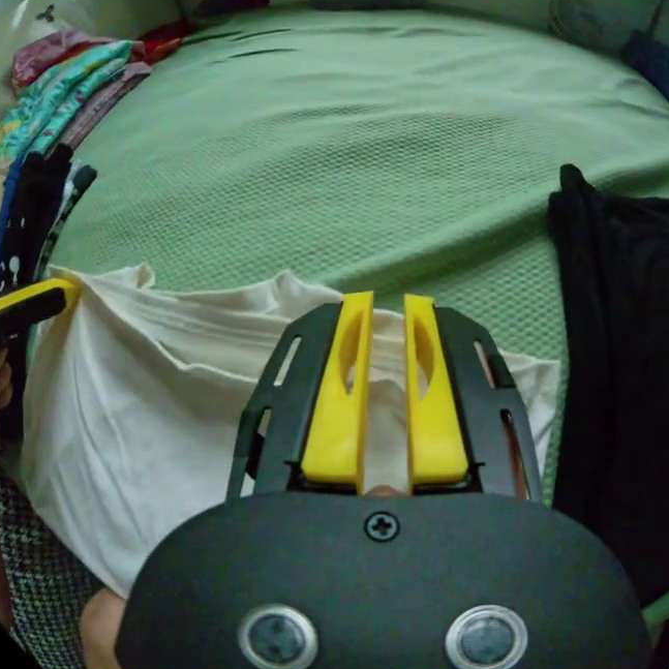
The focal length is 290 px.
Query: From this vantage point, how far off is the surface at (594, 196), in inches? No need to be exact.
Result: 6 inches.
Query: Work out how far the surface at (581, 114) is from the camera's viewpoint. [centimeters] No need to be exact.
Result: 26 centimeters.
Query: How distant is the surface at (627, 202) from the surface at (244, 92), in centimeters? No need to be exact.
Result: 55 centimeters.
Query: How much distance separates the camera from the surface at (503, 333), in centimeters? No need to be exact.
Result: 18 centimeters.
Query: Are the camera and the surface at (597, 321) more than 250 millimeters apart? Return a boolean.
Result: False
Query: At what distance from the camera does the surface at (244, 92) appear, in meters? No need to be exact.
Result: 0.36 meters.
